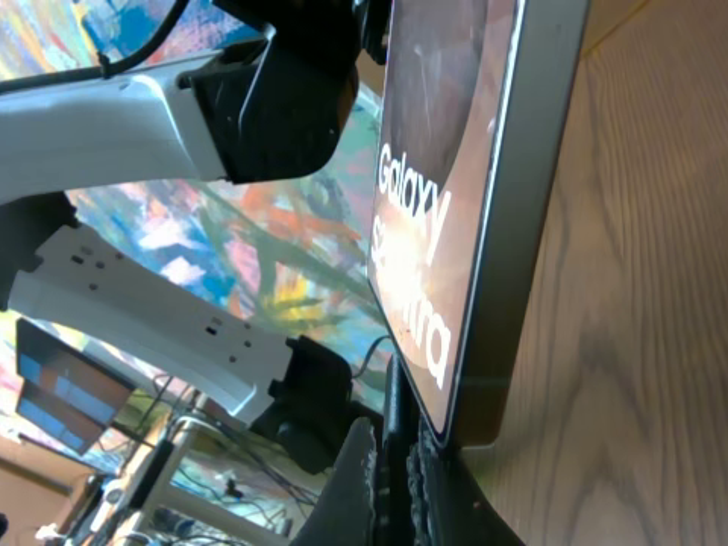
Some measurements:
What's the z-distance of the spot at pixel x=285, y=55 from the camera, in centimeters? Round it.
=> 21 cm.
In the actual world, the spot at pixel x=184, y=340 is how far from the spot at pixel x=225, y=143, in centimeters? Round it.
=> 18 cm.
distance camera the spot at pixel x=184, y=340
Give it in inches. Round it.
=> 14 in.
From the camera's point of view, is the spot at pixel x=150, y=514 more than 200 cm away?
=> No.
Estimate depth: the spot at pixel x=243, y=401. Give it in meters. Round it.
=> 0.38 m.
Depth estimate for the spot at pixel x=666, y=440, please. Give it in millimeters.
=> 280 mm.
